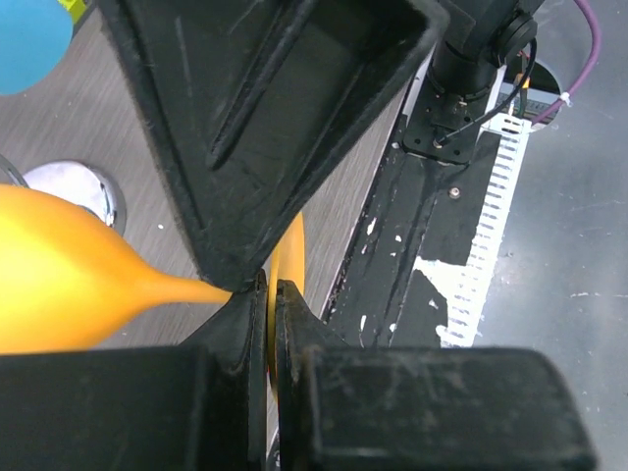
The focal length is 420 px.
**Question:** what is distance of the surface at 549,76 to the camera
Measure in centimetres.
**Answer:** around 47 cm

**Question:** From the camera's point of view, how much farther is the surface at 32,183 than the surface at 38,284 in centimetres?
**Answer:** around 30 cm

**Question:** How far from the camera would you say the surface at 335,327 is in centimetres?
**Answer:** around 40 cm

